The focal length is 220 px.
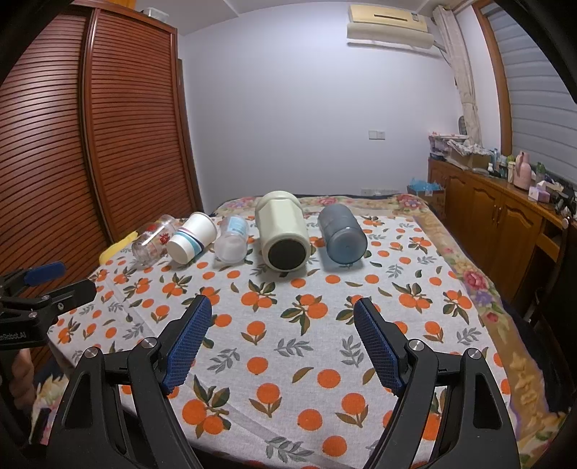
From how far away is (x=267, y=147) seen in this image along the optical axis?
2.122 metres

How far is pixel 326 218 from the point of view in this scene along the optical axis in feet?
1.178

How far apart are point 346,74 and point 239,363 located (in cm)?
232.8

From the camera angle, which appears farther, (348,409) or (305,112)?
(305,112)

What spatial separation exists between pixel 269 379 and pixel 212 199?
2.537m

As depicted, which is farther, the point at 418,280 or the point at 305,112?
the point at 305,112

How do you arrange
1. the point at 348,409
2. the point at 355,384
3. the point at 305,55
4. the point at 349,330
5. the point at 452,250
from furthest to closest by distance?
the point at 305,55
the point at 452,250
the point at 349,330
the point at 355,384
the point at 348,409

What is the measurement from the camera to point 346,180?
2162 mm

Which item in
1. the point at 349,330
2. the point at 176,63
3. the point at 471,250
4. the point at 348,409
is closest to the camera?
the point at 348,409

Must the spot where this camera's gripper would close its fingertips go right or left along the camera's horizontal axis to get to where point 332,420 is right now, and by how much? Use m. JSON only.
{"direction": "right", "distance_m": 0.039}

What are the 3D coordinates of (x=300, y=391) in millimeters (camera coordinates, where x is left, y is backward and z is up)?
(-16, -161, -133)

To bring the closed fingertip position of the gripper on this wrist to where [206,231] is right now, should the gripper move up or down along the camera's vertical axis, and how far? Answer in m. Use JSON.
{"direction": "up", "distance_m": 0.051}

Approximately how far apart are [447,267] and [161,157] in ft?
4.331

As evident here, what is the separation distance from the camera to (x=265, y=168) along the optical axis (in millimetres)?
2230

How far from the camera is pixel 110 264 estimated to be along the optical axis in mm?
375

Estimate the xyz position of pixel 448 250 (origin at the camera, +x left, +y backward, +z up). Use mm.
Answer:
(-714, -756, -48)

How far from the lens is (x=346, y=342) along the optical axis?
20.4cm

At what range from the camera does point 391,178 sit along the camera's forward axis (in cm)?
205.7

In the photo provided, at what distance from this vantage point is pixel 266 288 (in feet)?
0.975

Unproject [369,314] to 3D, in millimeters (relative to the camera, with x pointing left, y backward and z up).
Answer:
(-41, -95, -36)

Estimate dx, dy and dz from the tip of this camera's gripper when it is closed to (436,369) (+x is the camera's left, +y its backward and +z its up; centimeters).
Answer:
(-5.3, 7.6, -0.9)

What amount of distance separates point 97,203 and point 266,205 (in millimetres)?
809

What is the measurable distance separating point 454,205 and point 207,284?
193.8 cm

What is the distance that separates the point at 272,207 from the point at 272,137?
77.49 inches

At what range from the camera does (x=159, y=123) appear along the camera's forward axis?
3.262 feet

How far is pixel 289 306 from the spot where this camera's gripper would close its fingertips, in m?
0.142
